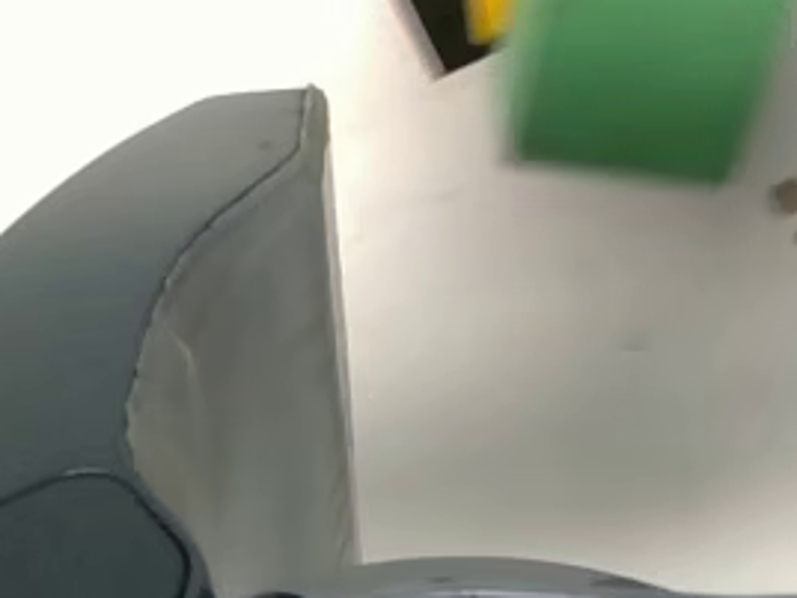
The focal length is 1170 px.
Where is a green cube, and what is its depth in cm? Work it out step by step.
Position in the image: (652, 16)
Edge pixels: (517, 19), (773, 53)
Size in the image = √((773 - 517)² + (53 - 19)²) = 258 px
True size ≈ 4.1 cm
Distance = focal length · true size / size in the image = 1170 · 4.1 / 258 = 18.6 cm
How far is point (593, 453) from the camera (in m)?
0.384
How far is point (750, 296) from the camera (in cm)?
35.1
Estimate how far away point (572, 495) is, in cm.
39.4
